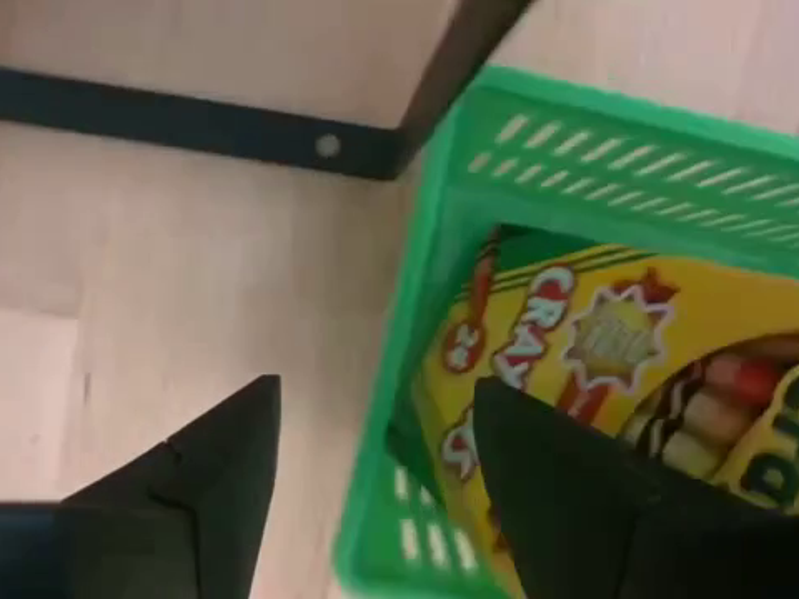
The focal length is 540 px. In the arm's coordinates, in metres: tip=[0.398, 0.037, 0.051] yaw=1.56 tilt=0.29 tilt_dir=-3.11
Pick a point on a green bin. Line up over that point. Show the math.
Green bin: pixel (608, 158)
Where the gripper would land: (373, 350)
Offset right in the picture ≈ 0.054 m
Offset up in the picture ≈ 0.053 m
Picture right, in the arm's axes = (cos(yaw), sin(yaw)) = (cos(1.56), sin(1.56)) = (0.011, 1.000)
Picture up, in the arm's axes = (-sin(yaw), cos(yaw)) = (-1.000, 0.011)
Move = offset right × picture right + offset up × picture up = 0.054 × (0.011, 1.000) + 0.053 × (-1.000, 0.011) = (-0.052, 0.055) m
New position = tip + move = (0.398, 0.037) + (-0.052, 0.055) = (0.346, 0.092) m
Distance to move = √((-0.052)² + 0.055²) = 0.076 m
Lined up before the move (within 0.02 m)? 0.076 ≥ 0.02, so no
